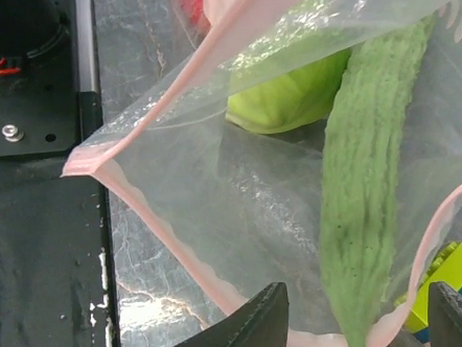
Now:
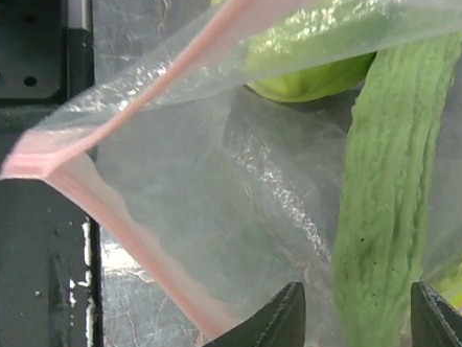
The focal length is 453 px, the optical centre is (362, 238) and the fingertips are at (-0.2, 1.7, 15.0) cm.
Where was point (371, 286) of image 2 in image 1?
[350, 262]
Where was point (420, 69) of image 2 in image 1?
[378, 89]
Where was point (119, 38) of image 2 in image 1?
[123, 96]
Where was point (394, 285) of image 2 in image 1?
[369, 259]
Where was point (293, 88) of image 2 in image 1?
[273, 119]
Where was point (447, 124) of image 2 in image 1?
[412, 137]
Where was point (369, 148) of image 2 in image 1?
[339, 156]
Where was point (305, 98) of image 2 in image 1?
[286, 128]
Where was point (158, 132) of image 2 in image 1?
[166, 152]
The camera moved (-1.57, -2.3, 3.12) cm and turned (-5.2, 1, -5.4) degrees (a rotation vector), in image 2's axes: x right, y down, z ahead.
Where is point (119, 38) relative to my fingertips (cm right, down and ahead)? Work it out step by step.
Match in image 1: (123, 96)
Lens distortion: small, but the point shifts too little to triangulate reliably
Depth by eye ≈ 27.5 cm
Right of the camera ≈ -14.9 cm
Down from the camera ≈ -12.3 cm
Offset = (right, down, depth) − fingertips = (-14.9, -12.3, 27.5) − (-0.2, 1.7, 15.0) = (-14.7, -14.0, 12.5) cm
Between the fingers? no
